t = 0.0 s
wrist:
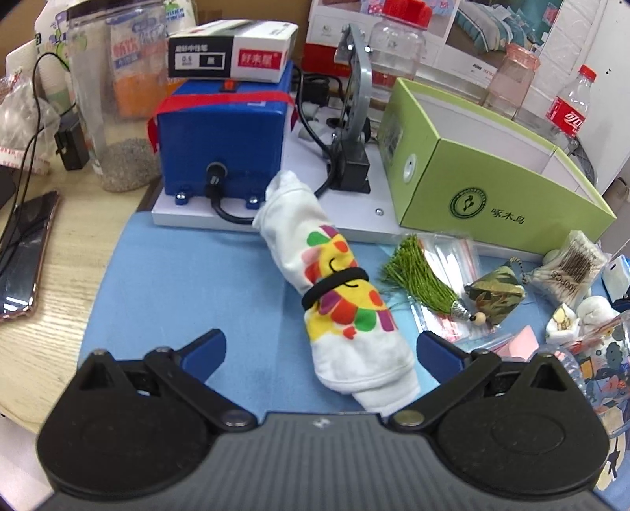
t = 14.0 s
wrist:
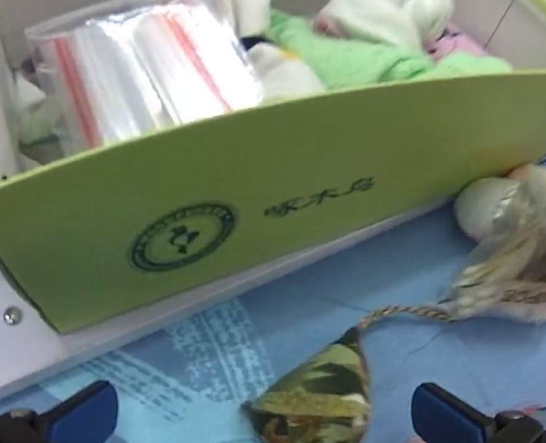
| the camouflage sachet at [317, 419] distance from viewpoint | 13.9 centimeters. |
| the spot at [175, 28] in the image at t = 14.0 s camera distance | 16.9 centimeters. |
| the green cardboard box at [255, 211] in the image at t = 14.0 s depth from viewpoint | 14.5 centimeters. |
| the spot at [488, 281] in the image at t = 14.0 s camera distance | 18.3 centimeters. |
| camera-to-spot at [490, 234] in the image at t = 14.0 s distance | 19.6 centimeters. |
